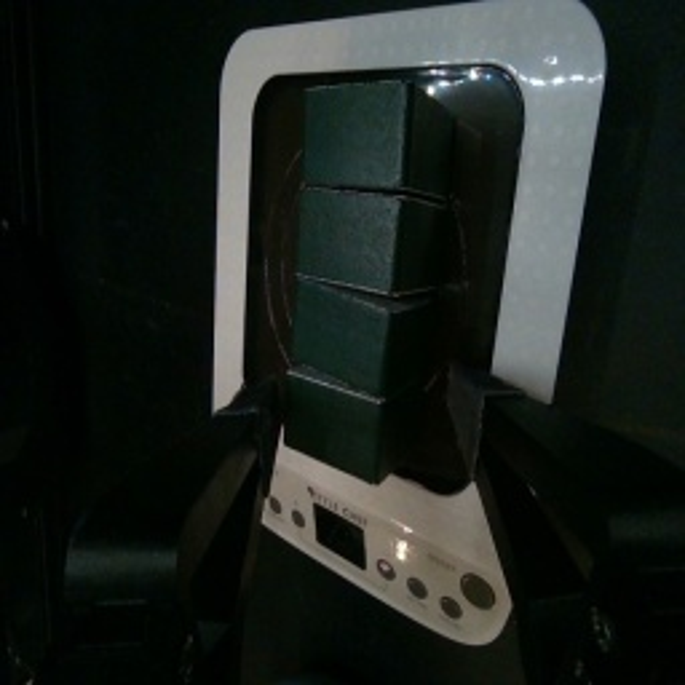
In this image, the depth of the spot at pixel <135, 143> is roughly 26.8 centimeters.
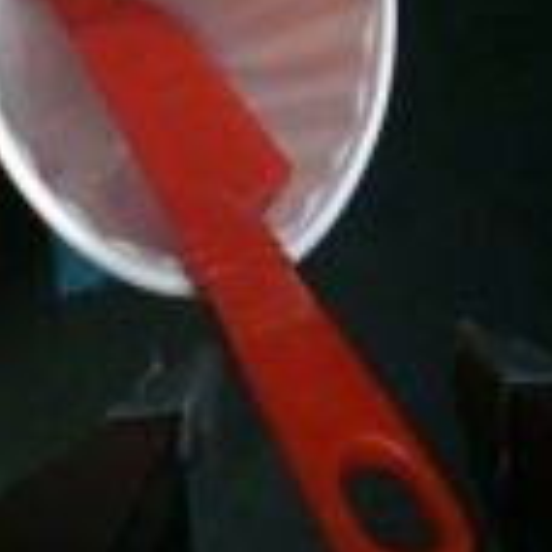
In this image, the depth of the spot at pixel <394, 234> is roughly 32.1 centimeters.
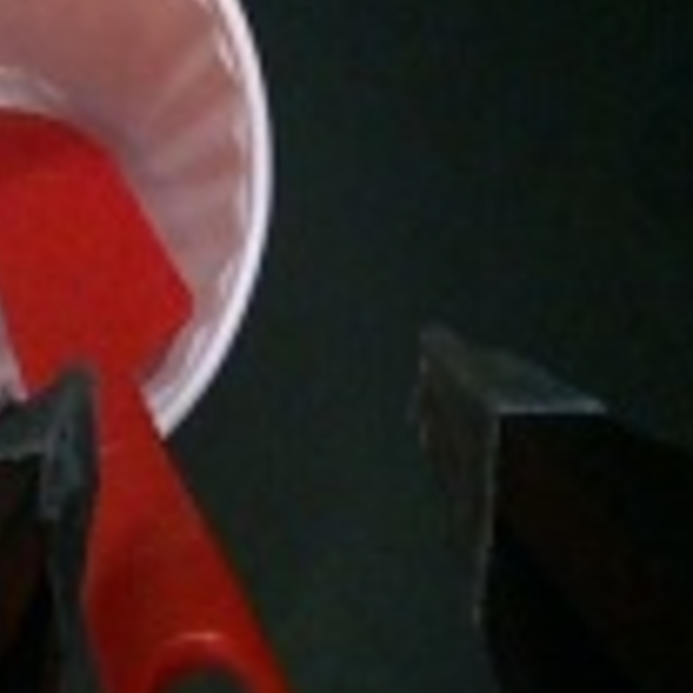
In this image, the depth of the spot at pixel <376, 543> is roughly 33.4 centimeters.
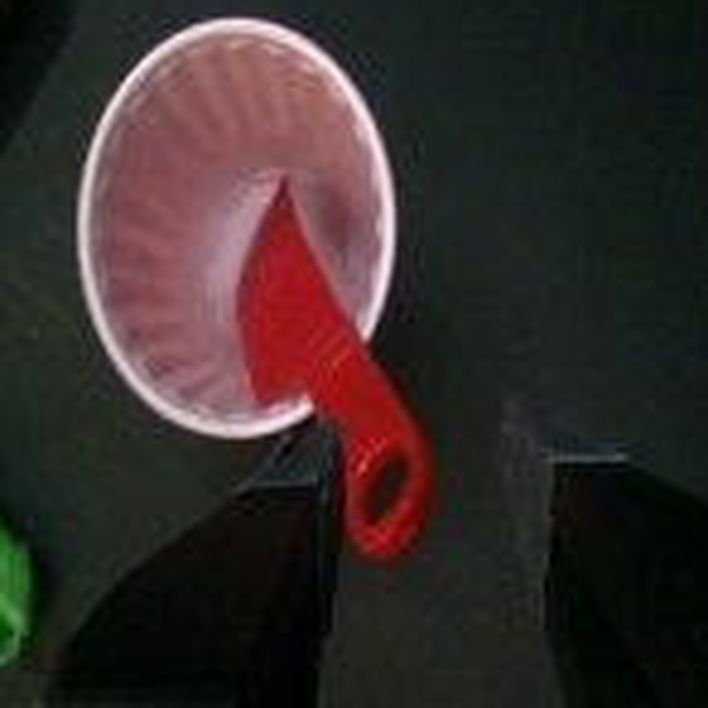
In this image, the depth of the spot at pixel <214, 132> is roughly 29.3 centimeters.
